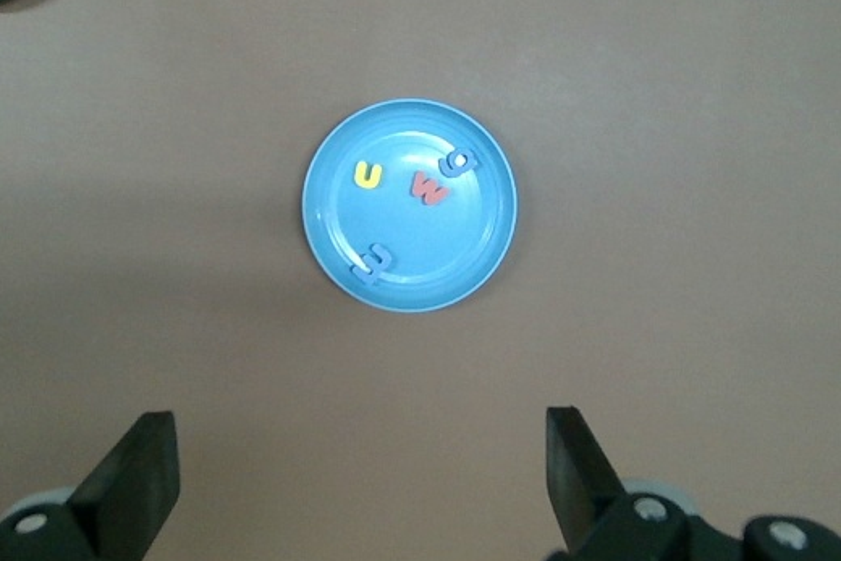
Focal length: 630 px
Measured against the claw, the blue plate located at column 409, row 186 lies right.
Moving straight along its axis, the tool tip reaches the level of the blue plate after 43.6 centimeters.
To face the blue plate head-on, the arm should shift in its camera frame up.
